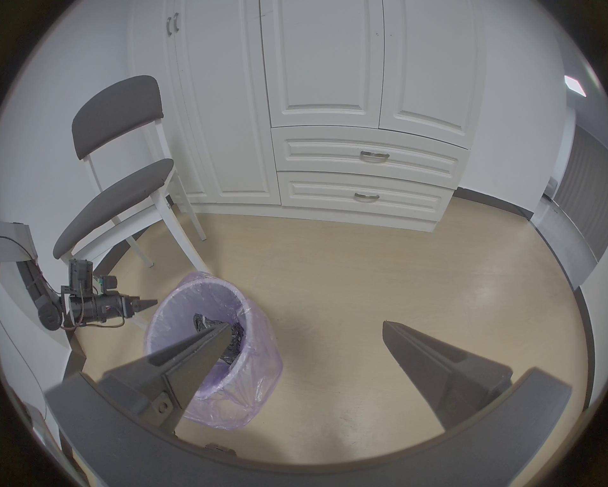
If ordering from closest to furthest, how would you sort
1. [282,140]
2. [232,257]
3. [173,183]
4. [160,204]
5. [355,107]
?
[160,204] < [355,107] < [282,140] < [232,257] < [173,183]

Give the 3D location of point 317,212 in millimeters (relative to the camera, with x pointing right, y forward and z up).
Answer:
(66, 807, 155)

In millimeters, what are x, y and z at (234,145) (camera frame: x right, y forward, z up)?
(-302, 617, 424)

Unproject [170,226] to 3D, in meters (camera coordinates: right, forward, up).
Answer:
(-0.318, 0.325, 0.041)

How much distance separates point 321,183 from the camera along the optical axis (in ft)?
2.241

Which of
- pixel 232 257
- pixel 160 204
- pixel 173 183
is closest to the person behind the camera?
pixel 160 204

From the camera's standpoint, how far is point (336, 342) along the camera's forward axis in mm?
425

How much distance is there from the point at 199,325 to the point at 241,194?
2.263 feet

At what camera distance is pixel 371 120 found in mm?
464

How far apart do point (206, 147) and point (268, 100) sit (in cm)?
37.3

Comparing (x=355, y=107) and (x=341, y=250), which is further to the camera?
(x=341, y=250)

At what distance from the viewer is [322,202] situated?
0.752 metres

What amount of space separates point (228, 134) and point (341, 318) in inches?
32.52

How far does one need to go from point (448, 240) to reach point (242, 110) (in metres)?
1.115

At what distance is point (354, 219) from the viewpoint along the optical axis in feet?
2.585

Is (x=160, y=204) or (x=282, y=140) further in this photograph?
(x=282, y=140)

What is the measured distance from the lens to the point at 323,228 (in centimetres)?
79.6

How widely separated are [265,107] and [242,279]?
0.654 m

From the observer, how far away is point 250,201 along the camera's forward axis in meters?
0.830

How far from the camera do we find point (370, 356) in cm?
38.5

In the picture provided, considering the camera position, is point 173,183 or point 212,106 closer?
point 212,106

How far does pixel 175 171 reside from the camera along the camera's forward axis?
1.675 ft

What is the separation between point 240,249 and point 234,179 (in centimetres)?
34.7
